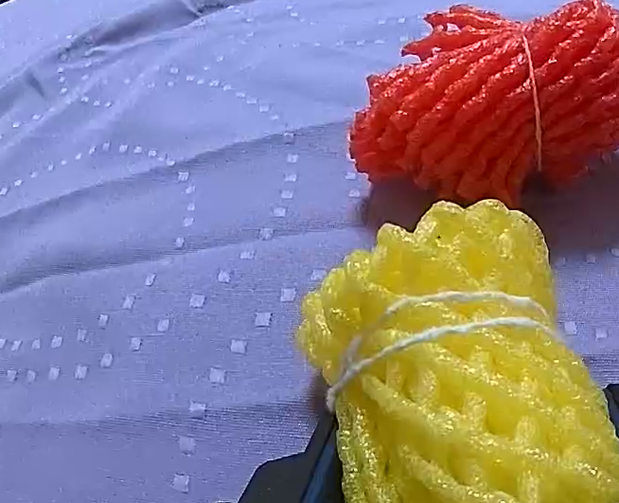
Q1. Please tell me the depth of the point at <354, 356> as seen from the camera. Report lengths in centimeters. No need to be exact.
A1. 10 centimeters.

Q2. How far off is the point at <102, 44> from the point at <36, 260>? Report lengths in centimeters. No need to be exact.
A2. 14 centimeters.

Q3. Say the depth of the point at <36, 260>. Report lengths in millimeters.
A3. 179 millimeters.

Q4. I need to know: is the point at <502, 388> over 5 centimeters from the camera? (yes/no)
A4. Yes.

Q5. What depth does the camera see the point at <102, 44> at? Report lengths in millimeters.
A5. 268 millimeters.

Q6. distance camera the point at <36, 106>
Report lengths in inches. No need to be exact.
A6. 10 inches.

